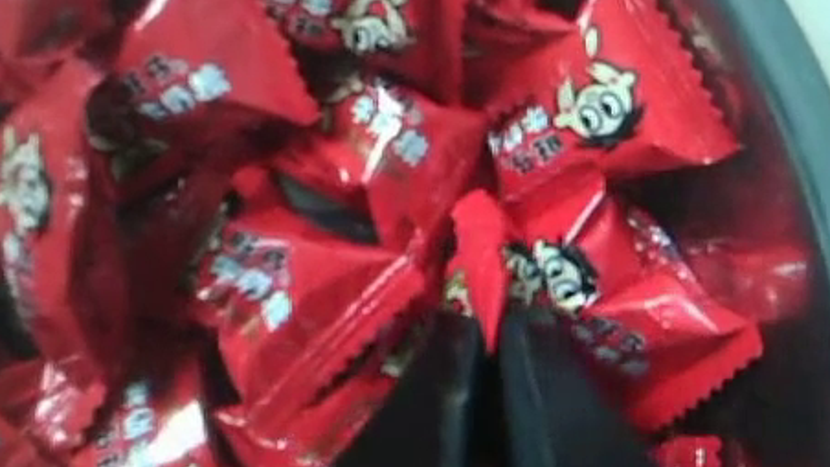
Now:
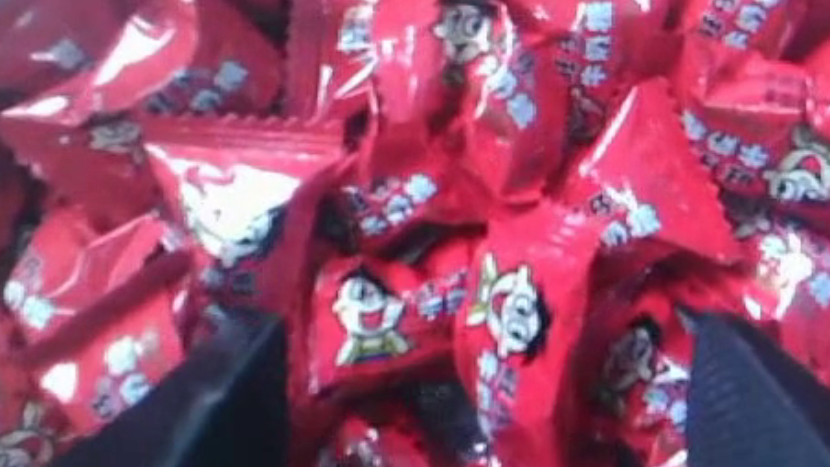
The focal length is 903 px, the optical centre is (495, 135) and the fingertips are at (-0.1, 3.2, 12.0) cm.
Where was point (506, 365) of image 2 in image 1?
[24, 245]
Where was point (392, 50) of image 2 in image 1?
out of view
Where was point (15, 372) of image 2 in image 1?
out of view
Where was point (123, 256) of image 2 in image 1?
out of view
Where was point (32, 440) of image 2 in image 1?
out of view
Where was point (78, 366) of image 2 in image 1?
out of view
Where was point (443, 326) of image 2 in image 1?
out of view
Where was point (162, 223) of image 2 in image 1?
out of view
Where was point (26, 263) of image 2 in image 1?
out of view
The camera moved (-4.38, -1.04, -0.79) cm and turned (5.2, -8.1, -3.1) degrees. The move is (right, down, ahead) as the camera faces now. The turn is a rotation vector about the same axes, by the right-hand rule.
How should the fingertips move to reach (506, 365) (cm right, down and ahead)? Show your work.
Same point in image 1: (24, 245)
Lens distortion: small
Without the rotation = (24, 245) rotated by (-5.2, 8.1, 3.1) degrees = (164, 299)
Parallax in x = 164 − 506 = -342 px
Pixels from centre = 164 − 495 = -331 px
Depth = (focal length × move right − pixels from centre × move ahead) ÷ parallax = (903 × (-4.38) − (-331) × (-0.79)) ÷ (-342) = (-3955.14 − 261.49) ÷ (-342) = -4216.63 ÷ (-342) = 12.3 cm
Right of the camera = (x − centre x) × depth ÷ focal length = (506 − 495) × 12.3 ÷ 903 = 0.1 cm
Down from the camera = (y − centre y) × depth ÷ focal length = (365 − 135) × 12.3 ÷ 903 = 3.1 cm
From the fingertips = (right, down, depth) − fingertips = (0.1, 3.1, 12.3) − (-0.1, 3.2, 12.0) = (0.2, -0.1, 0.3) cm
If I closed now, would that point be between the fingertips? yes
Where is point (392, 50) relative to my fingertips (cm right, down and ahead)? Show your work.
Same point in image 1: out of view, so can't triangulate
Depth ≈ 13.6 cm
Right of the camera = (x − centre x) × depth ÷ focal length = (392 − 495) × 13.6 ÷ 903 = -1.6 cm
Down from the camera = (y − centre y) × depth ÷ focal length = (50 − 135) × 13.6 ÷ 903 = -1.3 cm
From the fingertips = (right, down, depth) − fingertips = (-1.6, -1.3, 13.6) − (-0.1, 3.2, 12.0) = (-1.5, -4.5, 1.6) cm
If I closed now, would that point be between the fingertips? no
